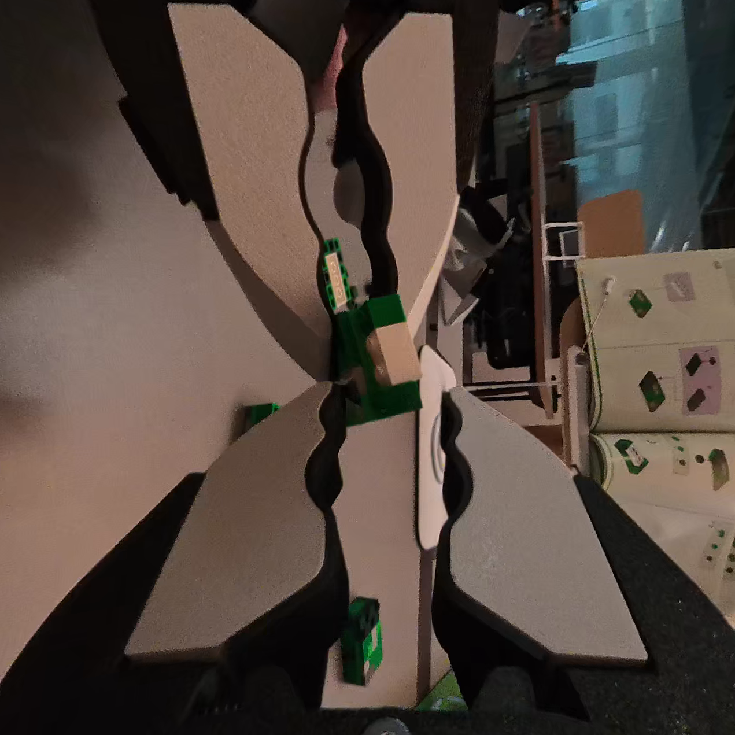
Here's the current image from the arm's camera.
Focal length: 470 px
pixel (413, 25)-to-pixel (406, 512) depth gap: 32.1cm
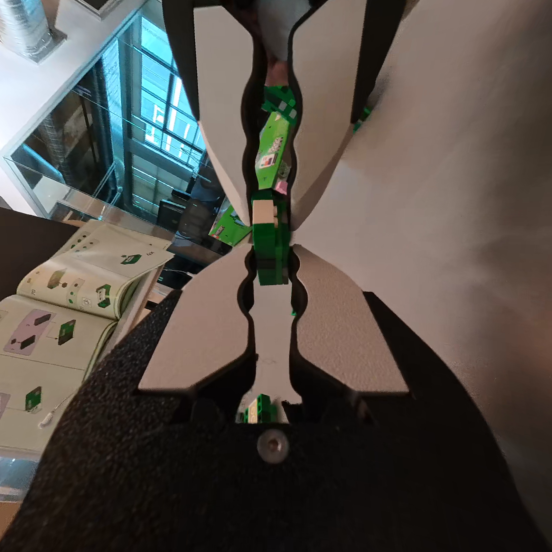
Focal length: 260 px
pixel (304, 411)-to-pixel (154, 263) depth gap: 28.5cm
